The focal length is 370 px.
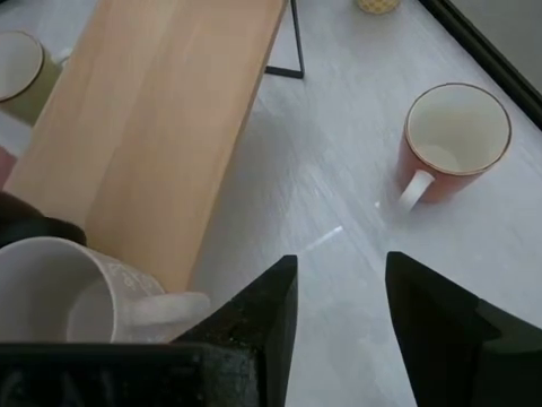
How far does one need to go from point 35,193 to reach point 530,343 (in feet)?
1.262

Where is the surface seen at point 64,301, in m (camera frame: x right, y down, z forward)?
(-0.157, 0.075, 0.292)

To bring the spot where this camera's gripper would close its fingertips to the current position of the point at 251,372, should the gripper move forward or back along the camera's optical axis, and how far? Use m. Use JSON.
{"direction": "back", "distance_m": 0.055}

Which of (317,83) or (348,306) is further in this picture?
(317,83)

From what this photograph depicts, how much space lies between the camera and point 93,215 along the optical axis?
12.92 inches

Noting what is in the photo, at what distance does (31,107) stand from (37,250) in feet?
0.910

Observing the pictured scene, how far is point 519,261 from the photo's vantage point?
37.8 cm

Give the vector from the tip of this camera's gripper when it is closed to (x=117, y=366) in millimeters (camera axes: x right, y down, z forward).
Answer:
(-35, -4, -71)

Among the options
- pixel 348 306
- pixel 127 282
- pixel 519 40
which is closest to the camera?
pixel 127 282

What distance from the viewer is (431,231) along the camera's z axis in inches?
16.01

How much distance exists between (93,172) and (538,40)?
169.3 centimetres

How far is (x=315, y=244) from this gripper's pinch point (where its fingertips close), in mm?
324

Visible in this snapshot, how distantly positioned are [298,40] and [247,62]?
8.20 inches

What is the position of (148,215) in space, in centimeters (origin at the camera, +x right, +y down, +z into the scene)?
(-10.3, 1.0, 31.9)

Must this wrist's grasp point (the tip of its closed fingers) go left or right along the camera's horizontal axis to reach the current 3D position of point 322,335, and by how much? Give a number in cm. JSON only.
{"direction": "right", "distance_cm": 3.7}

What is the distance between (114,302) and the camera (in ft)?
0.657

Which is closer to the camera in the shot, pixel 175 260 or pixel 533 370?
pixel 533 370

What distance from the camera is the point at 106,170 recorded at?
0.340 m

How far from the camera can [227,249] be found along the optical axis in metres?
0.448

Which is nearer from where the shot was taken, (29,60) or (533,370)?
(533,370)

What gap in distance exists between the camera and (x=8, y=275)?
243 millimetres

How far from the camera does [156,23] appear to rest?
1.249 feet

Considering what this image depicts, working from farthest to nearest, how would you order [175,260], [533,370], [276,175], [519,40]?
[519,40] > [276,175] > [175,260] > [533,370]

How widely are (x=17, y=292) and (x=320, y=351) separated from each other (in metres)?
0.280

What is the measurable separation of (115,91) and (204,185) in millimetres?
140

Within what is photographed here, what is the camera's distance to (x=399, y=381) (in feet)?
1.207

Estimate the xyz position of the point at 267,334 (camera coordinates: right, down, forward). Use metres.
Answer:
(-0.001, 0.022, 0.062)
